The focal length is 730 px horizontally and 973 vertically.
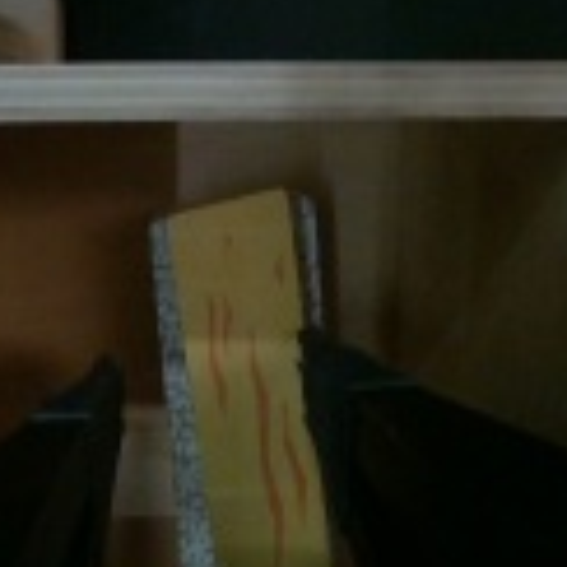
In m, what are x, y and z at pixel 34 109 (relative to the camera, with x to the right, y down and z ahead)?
(-0.031, -0.016, 0.087)

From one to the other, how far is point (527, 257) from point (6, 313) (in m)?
0.118

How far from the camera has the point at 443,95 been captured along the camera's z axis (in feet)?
0.295

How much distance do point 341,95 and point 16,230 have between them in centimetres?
10.6

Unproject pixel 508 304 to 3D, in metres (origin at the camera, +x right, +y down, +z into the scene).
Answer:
(0.036, 0.003, 0.124)

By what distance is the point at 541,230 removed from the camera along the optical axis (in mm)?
112

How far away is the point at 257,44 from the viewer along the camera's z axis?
0.598 ft

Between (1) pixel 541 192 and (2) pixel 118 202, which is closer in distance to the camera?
(1) pixel 541 192

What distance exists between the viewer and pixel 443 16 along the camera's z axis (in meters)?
0.185

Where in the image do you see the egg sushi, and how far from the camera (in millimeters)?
(248,402), 147 millimeters

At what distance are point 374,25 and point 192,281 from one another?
75 millimetres

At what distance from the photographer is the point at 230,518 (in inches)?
5.93

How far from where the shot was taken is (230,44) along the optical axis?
0.597ft

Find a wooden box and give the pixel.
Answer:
(485,248)

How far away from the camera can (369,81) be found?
0.089 metres

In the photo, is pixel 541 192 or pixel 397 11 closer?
pixel 541 192

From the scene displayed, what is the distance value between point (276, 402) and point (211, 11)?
79 mm

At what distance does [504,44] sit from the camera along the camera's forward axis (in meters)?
0.187
